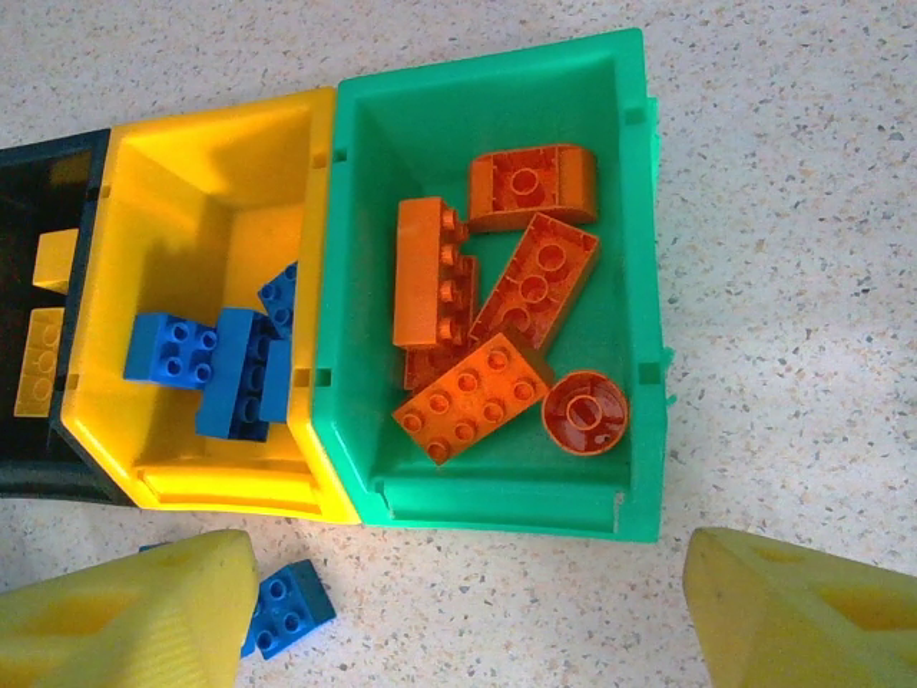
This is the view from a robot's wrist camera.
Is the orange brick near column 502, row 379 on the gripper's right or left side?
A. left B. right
B
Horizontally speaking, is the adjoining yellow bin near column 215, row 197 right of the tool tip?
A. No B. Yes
A
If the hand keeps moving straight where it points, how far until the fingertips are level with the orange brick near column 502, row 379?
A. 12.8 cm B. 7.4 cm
A
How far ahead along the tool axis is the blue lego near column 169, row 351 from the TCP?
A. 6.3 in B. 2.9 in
A
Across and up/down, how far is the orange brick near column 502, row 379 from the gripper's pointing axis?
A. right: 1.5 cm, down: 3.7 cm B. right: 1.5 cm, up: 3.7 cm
A
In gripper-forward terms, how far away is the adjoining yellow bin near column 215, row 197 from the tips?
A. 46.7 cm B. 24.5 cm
B
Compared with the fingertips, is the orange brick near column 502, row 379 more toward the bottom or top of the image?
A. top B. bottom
A
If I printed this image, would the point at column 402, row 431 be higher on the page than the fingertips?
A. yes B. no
A
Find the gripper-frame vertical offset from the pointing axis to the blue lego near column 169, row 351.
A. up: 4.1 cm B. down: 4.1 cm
B
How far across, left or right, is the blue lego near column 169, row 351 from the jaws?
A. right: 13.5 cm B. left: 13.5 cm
B
